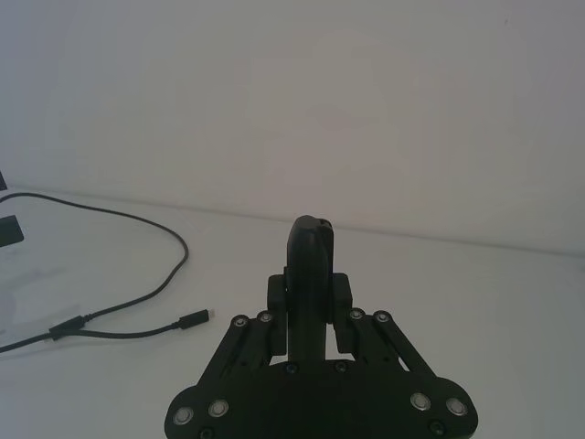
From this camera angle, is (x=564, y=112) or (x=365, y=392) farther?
(x=564, y=112)

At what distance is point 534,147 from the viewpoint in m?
0.450

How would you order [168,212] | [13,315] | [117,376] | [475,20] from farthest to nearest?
[168,212], [475,20], [13,315], [117,376]

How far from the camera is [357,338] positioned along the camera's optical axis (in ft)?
0.455

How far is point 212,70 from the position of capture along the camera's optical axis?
0.499 meters

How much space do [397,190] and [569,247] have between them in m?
0.249

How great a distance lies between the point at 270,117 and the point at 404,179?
21.2 cm

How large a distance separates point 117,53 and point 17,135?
0.924 ft

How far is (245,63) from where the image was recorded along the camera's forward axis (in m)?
0.484

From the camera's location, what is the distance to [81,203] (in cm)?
62.8

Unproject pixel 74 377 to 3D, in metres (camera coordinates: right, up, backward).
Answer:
(-0.180, -0.129, -0.292)

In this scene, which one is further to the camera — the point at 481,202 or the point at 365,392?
the point at 481,202

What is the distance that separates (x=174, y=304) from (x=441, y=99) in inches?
15.81

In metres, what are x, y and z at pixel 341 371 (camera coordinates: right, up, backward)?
(0.015, -0.048, -0.112)

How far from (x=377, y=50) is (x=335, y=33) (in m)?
0.055

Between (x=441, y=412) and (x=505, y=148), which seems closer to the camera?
(x=441, y=412)

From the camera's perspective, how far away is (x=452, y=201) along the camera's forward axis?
0.510 meters

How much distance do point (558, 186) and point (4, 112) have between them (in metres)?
0.873

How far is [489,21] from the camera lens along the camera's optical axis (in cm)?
40.2

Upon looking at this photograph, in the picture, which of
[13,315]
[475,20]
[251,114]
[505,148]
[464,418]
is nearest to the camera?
[464,418]

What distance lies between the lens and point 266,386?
0.107 m

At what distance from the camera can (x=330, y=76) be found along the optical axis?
1.534 feet

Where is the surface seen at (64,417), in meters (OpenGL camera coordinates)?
(-0.169, -0.145, -0.261)
